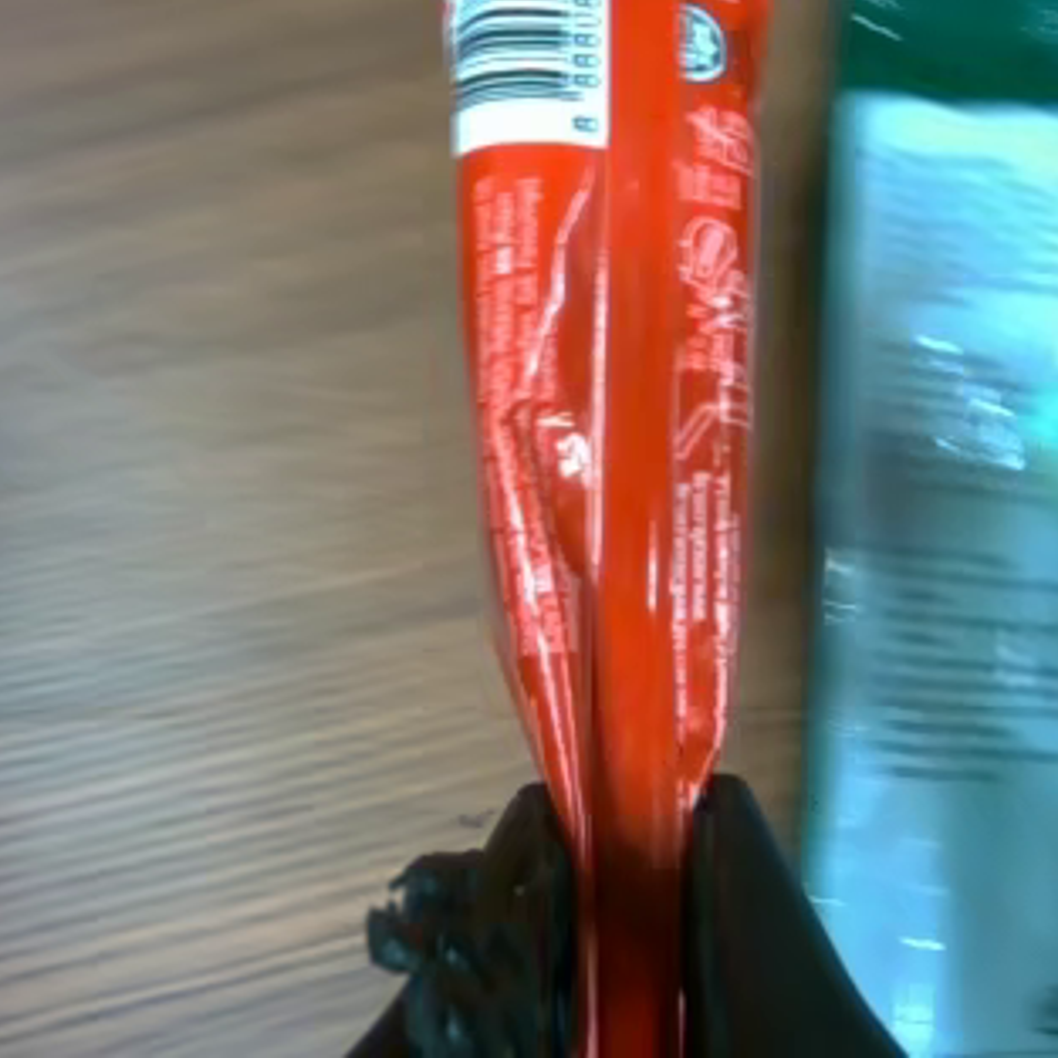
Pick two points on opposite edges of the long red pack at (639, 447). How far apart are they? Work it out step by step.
True size ≈ 2.4 cm
Endpoints: (481, 451), (745, 445)
Size in the image = √((745 − 481)² + (451 − 445)²) = 264 px
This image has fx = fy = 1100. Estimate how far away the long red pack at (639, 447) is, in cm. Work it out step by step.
Distance = focal length × true size ÷ size in the image = 1100 × 2.4 ÷ 264 = 10.0 cm
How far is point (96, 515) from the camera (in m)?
0.18
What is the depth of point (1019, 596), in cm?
18.0
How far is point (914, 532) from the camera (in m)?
0.18
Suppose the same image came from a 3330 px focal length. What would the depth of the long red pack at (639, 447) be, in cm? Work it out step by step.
Distance = focal length × true size ÷ size in the image = 3330 × 2.4 ÷ 264 = 30.3 cm
